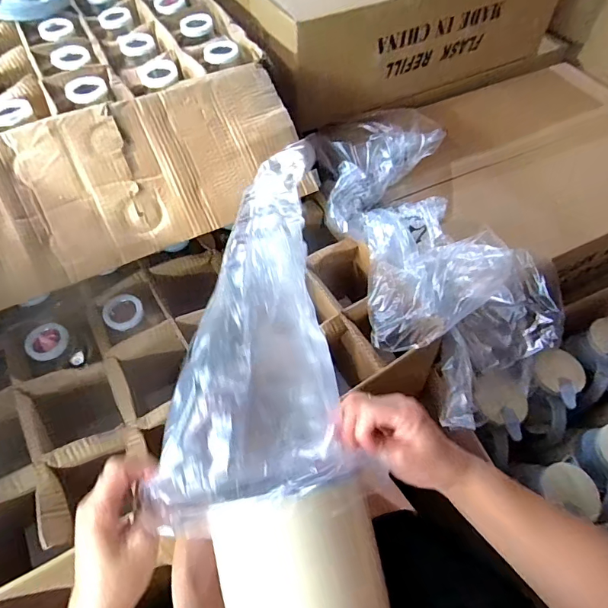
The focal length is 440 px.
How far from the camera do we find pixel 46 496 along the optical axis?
0.516 metres

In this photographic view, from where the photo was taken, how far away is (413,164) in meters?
0.770

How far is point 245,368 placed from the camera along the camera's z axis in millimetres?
331

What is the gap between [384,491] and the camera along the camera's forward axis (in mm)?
478

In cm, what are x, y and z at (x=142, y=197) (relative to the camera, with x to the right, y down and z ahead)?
(-23.3, -15.3, 63.7)

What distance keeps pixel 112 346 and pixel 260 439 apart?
0.393m

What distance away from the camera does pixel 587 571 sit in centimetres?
35.2

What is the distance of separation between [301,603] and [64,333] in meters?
0.497

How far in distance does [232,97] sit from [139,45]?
0.221 metres

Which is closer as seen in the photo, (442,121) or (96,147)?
(96,147)

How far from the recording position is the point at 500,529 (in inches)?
15.22

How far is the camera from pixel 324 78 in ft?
2.859

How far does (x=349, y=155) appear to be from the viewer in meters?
0.753

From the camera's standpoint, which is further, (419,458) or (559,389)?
(559,389)

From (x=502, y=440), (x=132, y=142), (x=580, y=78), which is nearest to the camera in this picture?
(x=132, y=142)

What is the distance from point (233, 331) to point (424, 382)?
1.492 feet

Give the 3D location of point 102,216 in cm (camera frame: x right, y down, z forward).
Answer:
(-28.1, -12.3, 61.9)

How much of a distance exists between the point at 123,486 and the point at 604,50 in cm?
133.6

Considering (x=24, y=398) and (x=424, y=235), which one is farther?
(x=424, y=235)

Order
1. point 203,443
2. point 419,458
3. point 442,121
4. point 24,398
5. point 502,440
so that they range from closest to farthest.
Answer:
point 203,443 → point 419,458 → point 24,398 → point 502,440 → point 442,121

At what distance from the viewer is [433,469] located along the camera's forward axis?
0.378 meters

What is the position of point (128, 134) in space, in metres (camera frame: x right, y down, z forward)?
(-0.252, -0.243, 0.637)

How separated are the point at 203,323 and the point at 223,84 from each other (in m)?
0.467
